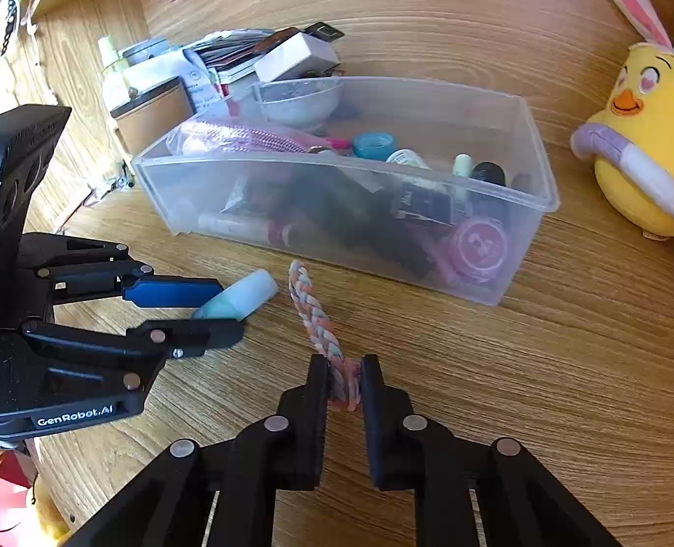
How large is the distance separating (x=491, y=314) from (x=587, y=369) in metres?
0.065

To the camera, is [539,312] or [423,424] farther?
[539,312]

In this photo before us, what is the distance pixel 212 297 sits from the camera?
168 mm

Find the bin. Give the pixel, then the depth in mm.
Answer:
[538, 181], 108 mm

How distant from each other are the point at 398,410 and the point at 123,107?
354 millimetres

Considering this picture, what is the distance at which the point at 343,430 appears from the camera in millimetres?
119

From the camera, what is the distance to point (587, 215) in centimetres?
18.6

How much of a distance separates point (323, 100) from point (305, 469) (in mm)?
286

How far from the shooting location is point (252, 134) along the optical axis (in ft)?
0.521

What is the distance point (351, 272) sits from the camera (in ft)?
0.586

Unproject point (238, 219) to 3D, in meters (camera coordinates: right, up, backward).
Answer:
(-0.064, 0.035, -0.187)

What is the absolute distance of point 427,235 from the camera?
132 mm

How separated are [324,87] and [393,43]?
0.402 ft

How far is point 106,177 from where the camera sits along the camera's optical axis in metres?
0.383

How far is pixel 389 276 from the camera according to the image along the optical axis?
0.168m

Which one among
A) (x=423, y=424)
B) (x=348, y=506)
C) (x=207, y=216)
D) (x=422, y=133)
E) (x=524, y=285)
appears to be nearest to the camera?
(x=423, y=424)

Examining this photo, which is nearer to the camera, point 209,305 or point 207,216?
point 209,305

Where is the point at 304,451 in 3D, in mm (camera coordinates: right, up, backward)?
(-8, -46, -68)
